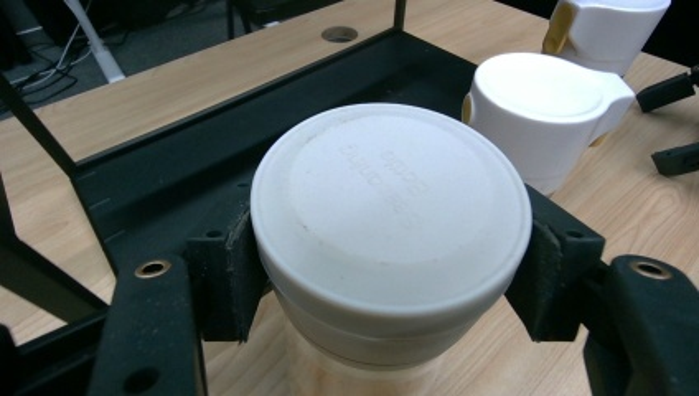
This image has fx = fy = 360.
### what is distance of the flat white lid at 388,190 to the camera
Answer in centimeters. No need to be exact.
8 centimeters

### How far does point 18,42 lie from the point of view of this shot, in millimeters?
1609 millimeters

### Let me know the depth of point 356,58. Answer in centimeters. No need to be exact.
41 centimeters

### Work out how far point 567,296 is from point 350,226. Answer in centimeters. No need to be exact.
5 centimeters

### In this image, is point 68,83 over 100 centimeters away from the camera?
yes

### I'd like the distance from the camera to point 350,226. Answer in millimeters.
69 millimeters

